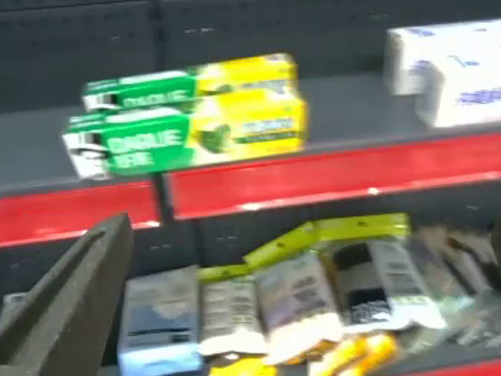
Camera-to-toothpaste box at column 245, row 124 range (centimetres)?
37.2 centimetres
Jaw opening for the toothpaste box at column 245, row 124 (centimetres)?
4.4 centimetres
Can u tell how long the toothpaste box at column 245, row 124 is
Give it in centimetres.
18.7 centimetres
